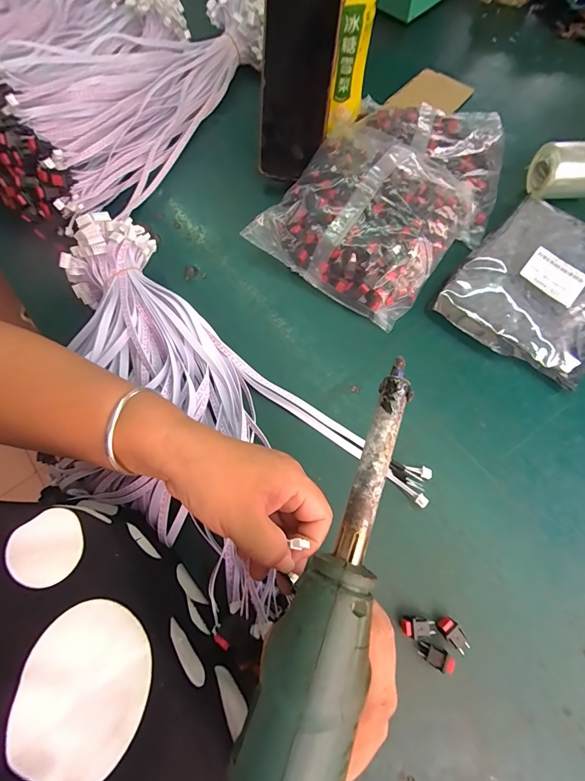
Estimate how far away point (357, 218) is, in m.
0.381
